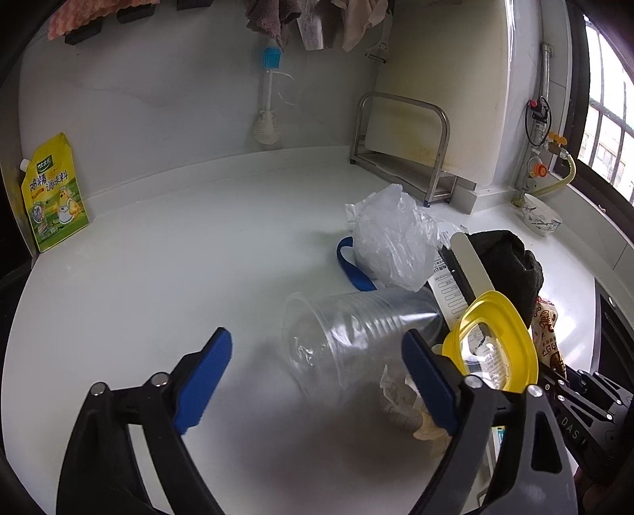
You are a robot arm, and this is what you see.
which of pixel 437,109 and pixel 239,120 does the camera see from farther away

pixel 239,120

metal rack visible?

yes

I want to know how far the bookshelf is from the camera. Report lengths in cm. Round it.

not in frame

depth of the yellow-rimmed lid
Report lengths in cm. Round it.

12 cm

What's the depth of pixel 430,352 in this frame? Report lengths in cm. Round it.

9 cm

